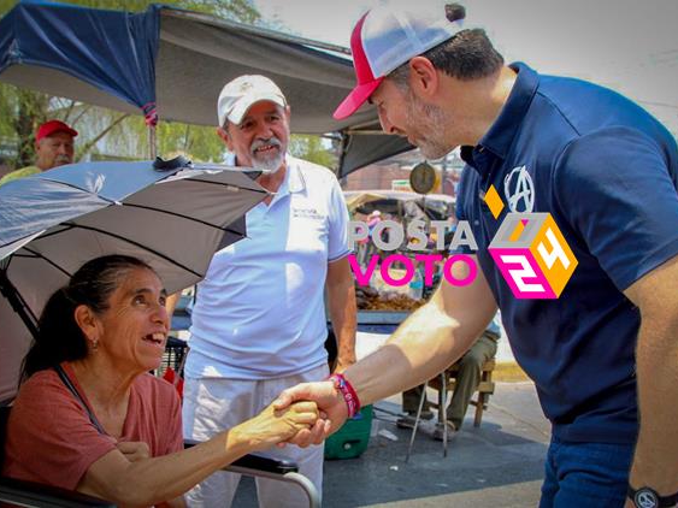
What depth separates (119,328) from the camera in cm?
227

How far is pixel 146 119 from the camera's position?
15.8 ft

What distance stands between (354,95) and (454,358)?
0.83 meters

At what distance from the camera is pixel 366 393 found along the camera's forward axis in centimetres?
218

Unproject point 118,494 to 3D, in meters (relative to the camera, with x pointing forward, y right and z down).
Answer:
(2.00, -0.60, 0.65)

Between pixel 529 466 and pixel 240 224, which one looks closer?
pixel 240 224

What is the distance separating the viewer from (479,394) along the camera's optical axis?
632cm

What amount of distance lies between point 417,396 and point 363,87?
4.52 meters

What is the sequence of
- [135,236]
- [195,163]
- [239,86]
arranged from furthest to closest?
[239,86] → [135,236] → [195,163]

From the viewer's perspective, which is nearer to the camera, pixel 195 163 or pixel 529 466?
pixel 195 163

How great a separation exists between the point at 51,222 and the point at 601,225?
1192 mm

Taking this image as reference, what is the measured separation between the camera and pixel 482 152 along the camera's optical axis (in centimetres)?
172

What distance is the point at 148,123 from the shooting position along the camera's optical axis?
15.8 feet

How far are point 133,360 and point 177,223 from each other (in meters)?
0.50

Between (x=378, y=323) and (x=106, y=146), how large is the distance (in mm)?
13190

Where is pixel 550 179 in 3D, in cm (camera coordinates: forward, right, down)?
(147, 42, -15)

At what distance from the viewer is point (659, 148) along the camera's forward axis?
1.39 metres

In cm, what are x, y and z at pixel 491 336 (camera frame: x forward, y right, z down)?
(600, 125, 67)

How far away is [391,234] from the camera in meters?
3.28

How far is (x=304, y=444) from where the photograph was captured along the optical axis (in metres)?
2.10

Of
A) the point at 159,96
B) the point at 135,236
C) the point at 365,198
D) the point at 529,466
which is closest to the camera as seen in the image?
the point at 135,236

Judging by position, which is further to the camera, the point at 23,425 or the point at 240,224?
the point at 240,224

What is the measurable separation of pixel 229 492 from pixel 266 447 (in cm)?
87
